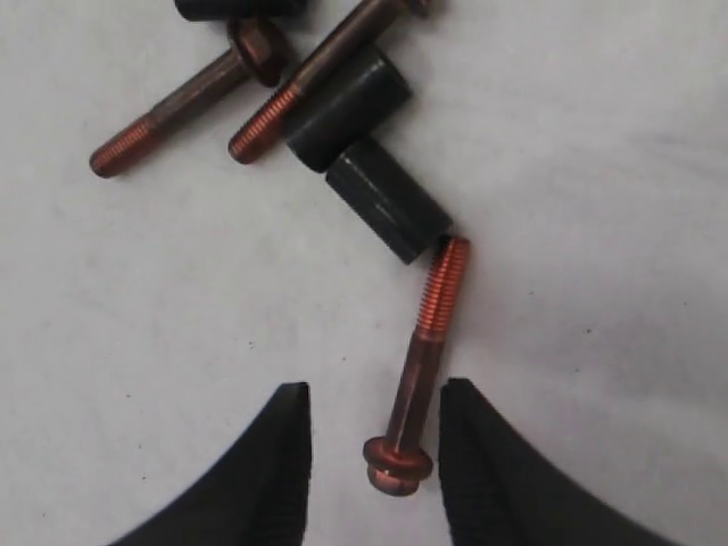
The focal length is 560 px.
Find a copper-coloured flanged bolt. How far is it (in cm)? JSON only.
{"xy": [415, 365], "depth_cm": 15.6}
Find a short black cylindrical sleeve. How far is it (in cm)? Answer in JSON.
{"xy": [389, 213], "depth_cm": 14.6}
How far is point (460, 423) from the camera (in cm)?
9.5
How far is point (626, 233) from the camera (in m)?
0.150
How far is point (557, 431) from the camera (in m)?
0.160
